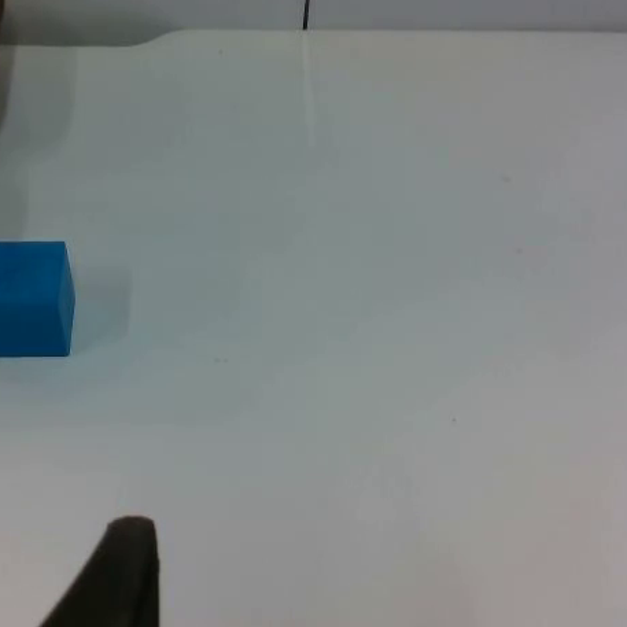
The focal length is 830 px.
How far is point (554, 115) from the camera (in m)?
0.65
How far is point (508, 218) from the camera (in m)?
0.57
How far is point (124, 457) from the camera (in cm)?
45.5
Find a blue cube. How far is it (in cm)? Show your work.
Location: (24, 287)
Edges: (23, 242), (23, 356)
Apparent span = 356 - 242 = 114 px
Real span ≈ 6.7 cm
Distance from the camera = focal length · real span / apparent span = 830 · 6.7 / 114 = 48.8 cm
